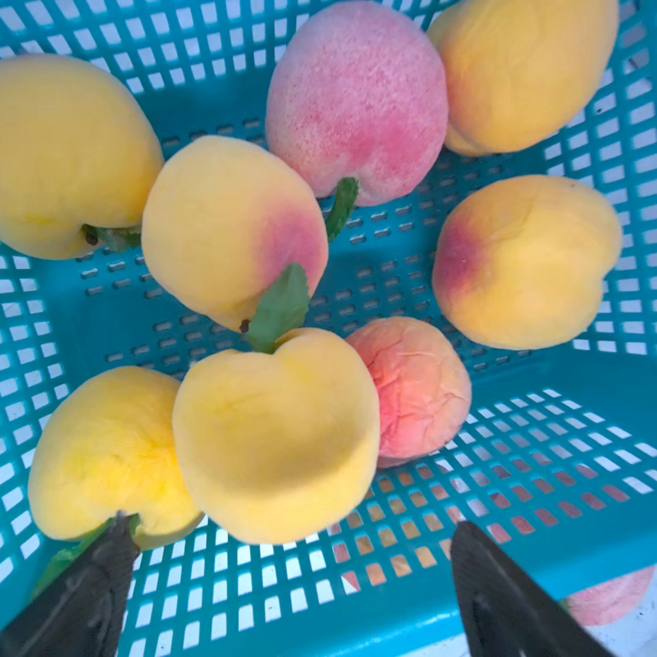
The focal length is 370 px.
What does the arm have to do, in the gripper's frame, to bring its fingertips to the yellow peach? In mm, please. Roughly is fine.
2 mm left; 10 mm up; 23 mm forward.

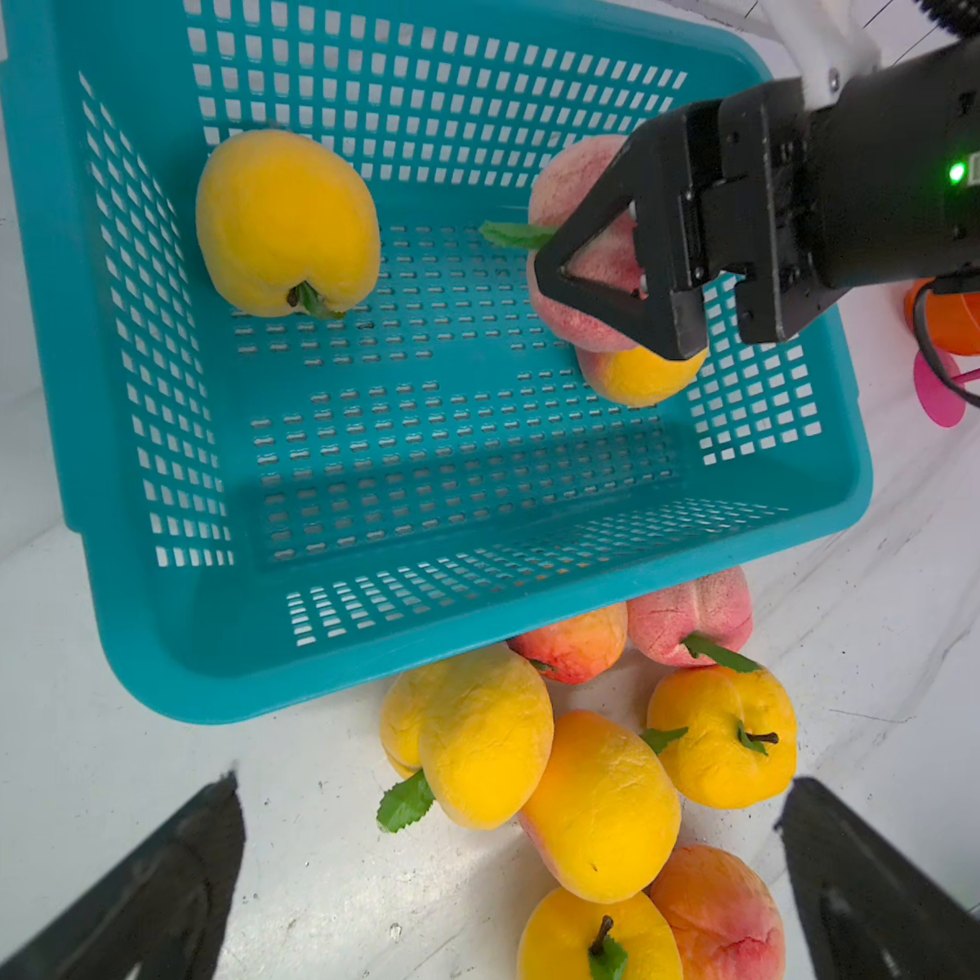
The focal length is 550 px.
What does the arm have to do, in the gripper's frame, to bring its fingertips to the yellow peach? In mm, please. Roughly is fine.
79 mm right; 4 mm up; 233 mm forward.

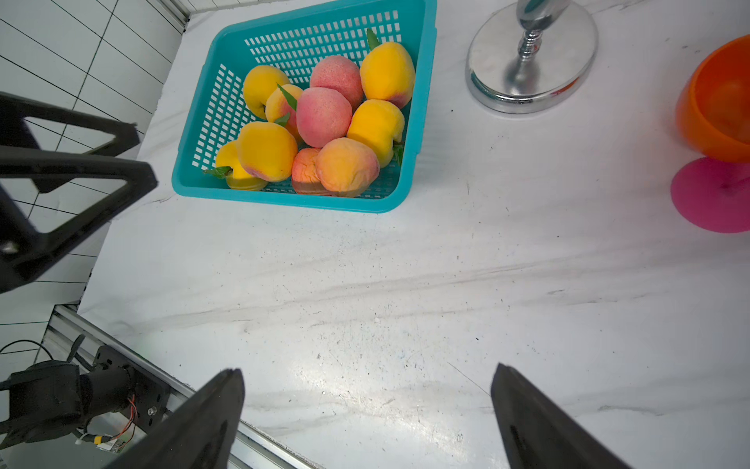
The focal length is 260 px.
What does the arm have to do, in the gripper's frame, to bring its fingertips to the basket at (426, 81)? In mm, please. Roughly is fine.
62 mm right; 99 mm up; 257 mm forward.

